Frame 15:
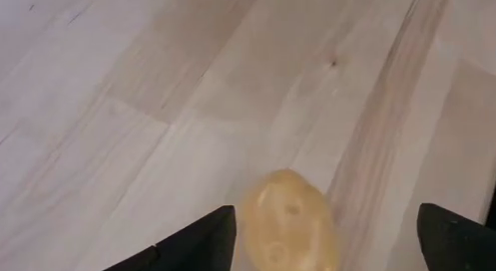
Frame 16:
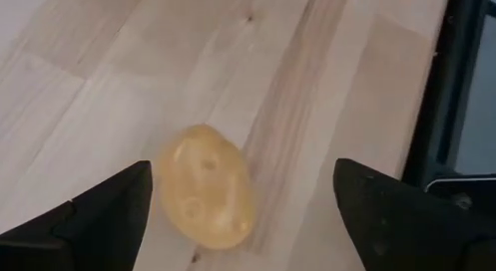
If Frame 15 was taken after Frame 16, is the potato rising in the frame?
no

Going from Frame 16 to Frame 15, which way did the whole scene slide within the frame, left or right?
right

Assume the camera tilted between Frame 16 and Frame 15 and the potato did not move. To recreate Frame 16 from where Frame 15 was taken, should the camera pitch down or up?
down

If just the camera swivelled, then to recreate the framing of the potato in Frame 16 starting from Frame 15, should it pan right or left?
right

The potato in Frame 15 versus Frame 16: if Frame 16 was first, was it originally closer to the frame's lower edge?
no

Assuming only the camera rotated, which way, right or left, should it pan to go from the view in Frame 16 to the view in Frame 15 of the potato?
left

